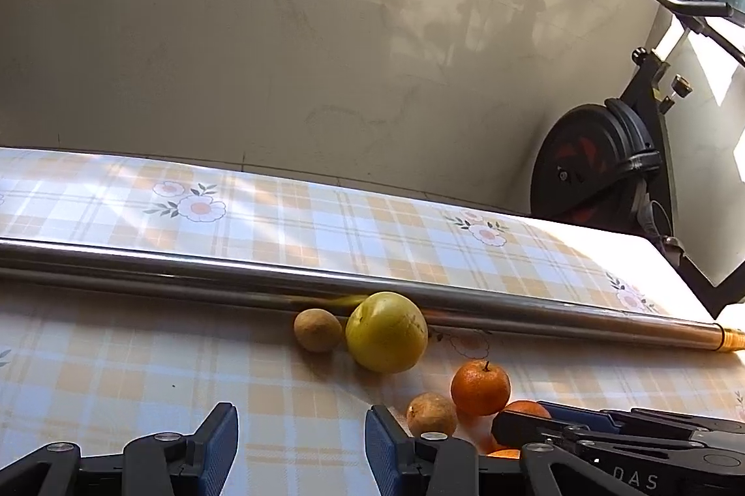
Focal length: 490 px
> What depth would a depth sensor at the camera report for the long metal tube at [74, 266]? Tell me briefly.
Roughly 272 millimetres.
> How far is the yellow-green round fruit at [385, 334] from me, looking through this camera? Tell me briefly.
About 264 millimetres.
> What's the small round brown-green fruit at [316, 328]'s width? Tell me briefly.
Around 28 millimetres, I'd say.
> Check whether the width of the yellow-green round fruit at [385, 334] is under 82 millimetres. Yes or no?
yes
